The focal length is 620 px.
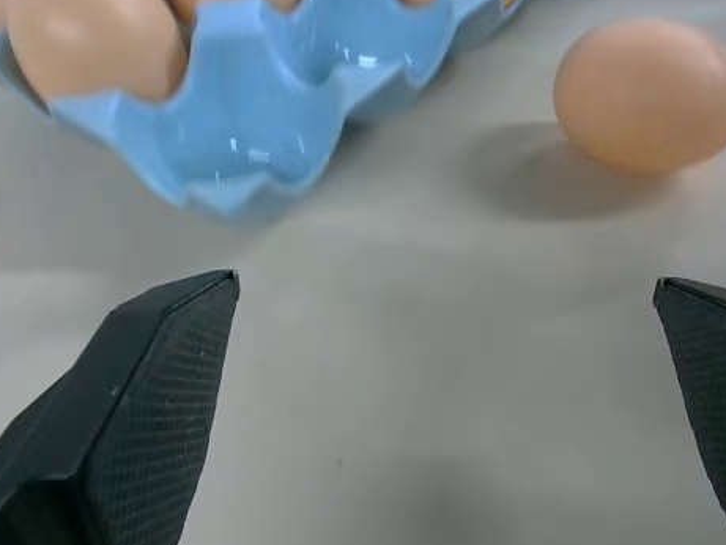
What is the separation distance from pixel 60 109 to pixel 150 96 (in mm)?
21

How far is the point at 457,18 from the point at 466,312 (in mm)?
85

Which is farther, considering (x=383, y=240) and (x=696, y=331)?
(x=383, y=240)

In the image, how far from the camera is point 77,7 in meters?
0.149

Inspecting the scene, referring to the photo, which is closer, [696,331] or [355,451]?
[696,331]

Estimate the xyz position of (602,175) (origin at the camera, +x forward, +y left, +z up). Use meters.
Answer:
(0.173, -0.068, 0.028)

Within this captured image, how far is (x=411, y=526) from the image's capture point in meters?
0.110

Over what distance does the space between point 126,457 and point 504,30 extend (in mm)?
205

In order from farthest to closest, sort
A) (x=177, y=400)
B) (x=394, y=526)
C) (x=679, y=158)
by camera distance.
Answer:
1. (x=679, y=158)
2. (x=394, y=526)
3. (x=177, y=400)

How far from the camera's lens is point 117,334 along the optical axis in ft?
0.240

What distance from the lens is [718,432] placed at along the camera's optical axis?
8.1cm

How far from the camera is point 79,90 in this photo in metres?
0.154

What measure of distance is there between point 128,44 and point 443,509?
12.8cm

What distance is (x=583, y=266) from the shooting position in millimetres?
153

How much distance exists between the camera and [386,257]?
15.9cm

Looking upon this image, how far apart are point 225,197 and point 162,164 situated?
0.061 feet

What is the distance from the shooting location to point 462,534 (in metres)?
0.109

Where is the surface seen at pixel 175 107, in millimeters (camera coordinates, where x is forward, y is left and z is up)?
(160, 48, 42)

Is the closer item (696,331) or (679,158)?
(696,331)

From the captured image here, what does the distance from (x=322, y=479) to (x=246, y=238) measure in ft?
0.242

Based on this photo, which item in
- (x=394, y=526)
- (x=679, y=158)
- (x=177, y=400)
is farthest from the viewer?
(x=679, y=158)

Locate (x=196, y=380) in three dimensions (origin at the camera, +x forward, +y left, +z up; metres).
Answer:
(0.084, 0.022, -0.014)

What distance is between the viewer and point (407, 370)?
0.438 ft
